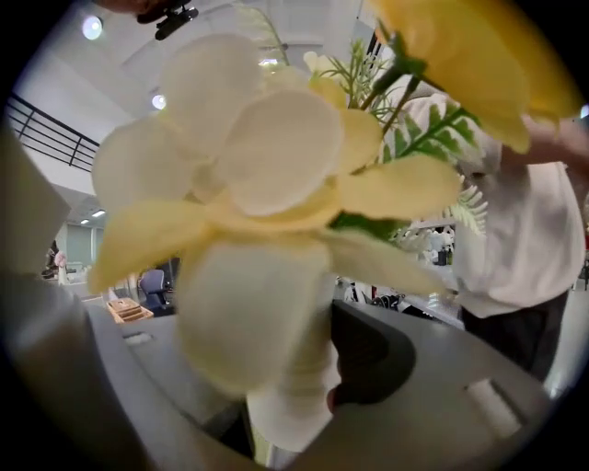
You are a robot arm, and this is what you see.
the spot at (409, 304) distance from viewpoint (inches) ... 49
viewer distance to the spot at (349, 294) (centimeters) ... 167
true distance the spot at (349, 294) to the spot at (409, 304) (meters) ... 0.74
